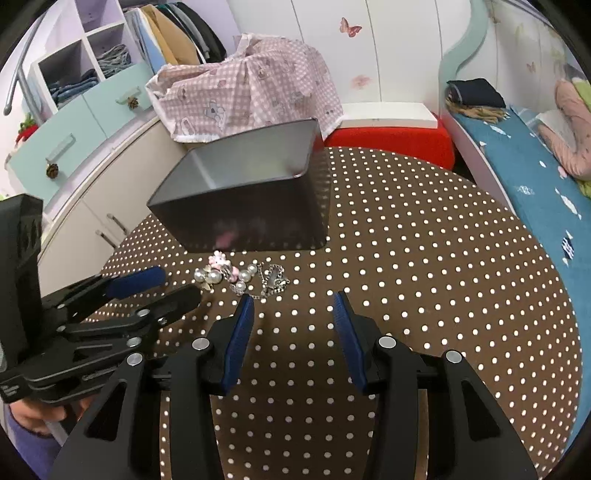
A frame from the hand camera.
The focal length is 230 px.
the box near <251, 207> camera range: 6.0 in
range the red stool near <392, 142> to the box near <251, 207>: 44.3 in
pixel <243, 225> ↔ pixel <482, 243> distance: 7.6 in
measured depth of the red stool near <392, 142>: 39.4 in
